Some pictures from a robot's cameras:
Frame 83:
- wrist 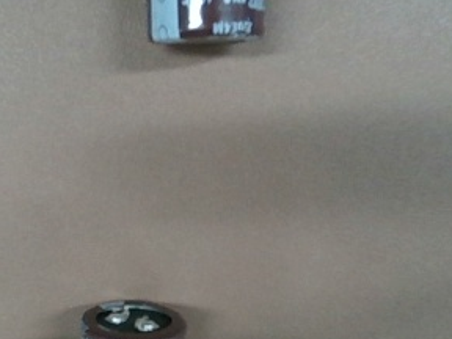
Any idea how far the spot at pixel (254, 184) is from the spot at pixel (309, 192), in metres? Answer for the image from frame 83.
0.016 m
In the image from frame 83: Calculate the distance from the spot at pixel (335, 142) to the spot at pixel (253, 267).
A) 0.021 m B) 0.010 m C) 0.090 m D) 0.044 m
D
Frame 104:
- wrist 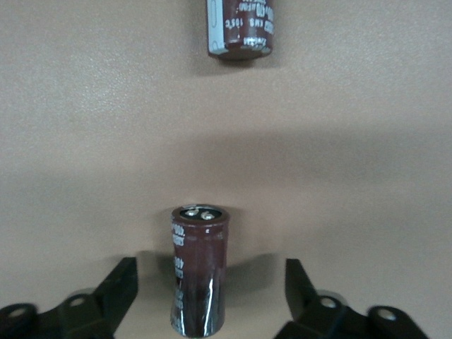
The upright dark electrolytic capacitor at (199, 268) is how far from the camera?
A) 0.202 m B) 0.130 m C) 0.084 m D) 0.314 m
B
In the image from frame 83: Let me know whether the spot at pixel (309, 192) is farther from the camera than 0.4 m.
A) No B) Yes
A
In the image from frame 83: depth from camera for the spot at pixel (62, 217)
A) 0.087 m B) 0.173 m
B
